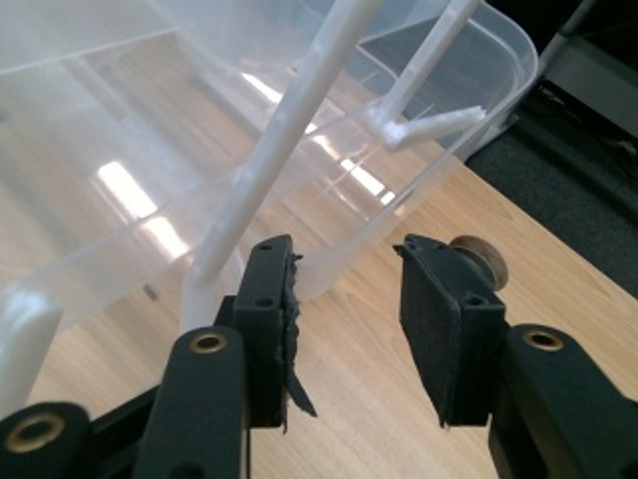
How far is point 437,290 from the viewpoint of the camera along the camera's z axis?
81mm

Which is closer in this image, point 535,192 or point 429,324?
point 429,324

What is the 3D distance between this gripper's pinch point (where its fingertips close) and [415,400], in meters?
0.168

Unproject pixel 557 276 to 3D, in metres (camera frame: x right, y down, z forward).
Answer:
(0.184, 0.028, 0.336)

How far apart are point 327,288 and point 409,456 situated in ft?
0.344

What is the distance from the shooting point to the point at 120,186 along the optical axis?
263mm

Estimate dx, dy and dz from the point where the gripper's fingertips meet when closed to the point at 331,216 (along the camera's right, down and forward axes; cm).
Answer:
(0.2, -2.3, 20.0)

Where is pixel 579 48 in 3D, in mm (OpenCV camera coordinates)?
(769, -563, 1284)

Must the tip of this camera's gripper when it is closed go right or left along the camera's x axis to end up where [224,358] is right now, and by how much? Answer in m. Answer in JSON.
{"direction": "left", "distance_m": 0.021}

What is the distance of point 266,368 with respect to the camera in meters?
0.073

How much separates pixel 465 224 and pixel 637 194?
160.6cm

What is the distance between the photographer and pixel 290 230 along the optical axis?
0.296m

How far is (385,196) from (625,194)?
1600mm

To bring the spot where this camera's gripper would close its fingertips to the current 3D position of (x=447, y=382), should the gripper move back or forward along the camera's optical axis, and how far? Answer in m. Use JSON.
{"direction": "back", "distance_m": 0.036}

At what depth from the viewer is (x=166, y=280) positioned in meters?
0.250

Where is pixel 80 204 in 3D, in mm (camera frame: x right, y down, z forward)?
(-136, -20, 245)

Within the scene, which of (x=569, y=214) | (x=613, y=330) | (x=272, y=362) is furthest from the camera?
(x=569, y=214)

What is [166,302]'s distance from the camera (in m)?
0.243

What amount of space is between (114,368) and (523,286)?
10.85 inches

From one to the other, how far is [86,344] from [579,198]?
1616 mm

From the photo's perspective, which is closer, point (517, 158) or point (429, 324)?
point (429, 324)

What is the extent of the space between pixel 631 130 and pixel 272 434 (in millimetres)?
1510

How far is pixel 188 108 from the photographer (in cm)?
32.9

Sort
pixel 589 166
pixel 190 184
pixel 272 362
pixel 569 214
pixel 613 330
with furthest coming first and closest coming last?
pixel 589 166, pixel 569 214, pixel 613 330, pixel 190 184, pixel 272 362

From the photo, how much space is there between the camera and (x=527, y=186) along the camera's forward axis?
1.444 metres

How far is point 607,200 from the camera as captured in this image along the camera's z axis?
1505 millimetres

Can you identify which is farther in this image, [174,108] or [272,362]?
[174,108]
